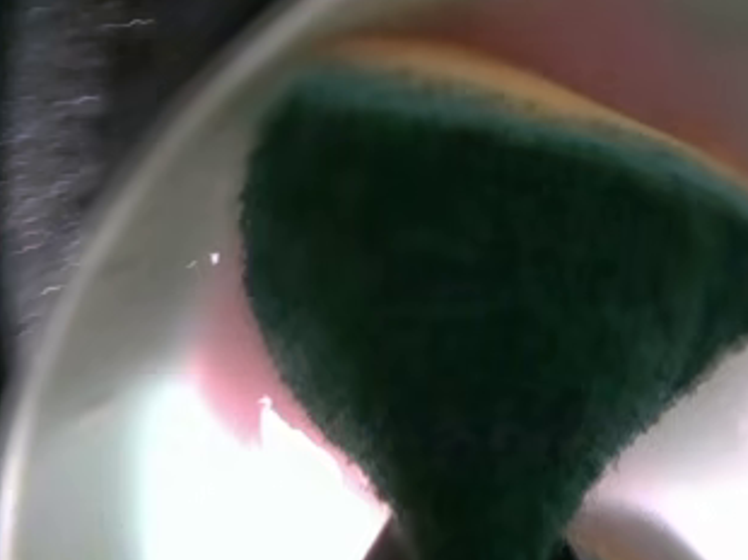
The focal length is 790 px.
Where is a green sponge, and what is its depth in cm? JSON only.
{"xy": [517, 264], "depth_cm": 7.2}
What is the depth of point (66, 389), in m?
0.09
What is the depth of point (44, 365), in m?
0.09
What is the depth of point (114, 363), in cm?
9.0
